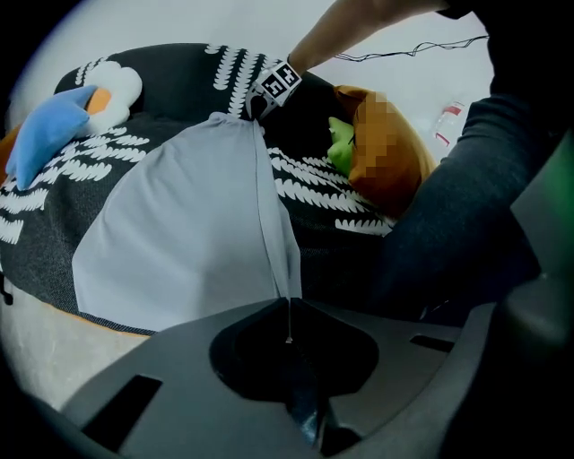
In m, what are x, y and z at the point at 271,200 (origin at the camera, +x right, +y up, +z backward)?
(-0.021, 0.039, -0.172)

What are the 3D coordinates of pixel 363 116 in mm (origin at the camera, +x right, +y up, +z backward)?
(159, 236, -210)

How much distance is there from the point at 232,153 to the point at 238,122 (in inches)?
9.52

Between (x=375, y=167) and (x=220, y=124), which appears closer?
(x=375, y=167)

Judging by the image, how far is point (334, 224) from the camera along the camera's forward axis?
0.228 m

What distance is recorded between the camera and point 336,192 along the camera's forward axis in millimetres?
278

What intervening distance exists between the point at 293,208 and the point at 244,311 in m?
0.157

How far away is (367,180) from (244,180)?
20.5 cm

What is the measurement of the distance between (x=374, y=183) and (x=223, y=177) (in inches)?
9.84

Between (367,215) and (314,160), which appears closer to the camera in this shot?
(367,215)

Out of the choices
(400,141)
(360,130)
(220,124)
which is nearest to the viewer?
(400,141)

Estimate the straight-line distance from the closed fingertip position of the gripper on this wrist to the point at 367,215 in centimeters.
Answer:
24.3

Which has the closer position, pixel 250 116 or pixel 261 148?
pixel 261 148

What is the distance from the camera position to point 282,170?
0.794 ft

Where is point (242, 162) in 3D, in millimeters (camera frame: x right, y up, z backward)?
(-76, 116, -211)

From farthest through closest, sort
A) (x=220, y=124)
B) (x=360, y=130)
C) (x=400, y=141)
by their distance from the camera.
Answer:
(x=220, y=124) > (x=360, y=130) > (x=400, y=141)

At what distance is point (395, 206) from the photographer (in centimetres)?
25.2

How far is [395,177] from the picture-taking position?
0.197m

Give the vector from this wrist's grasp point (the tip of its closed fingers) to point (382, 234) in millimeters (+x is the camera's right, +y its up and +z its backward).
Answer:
(191, 45, -139)

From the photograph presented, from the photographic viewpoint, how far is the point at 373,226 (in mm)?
255

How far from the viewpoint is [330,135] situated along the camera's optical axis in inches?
16.82

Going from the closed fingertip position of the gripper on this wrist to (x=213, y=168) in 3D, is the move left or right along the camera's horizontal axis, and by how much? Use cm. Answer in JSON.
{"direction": "left", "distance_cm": 12.2}

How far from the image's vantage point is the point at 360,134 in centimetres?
21.2

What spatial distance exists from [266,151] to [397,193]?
276mm

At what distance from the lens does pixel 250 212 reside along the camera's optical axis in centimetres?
15.7

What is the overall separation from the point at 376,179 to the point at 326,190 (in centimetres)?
10.0
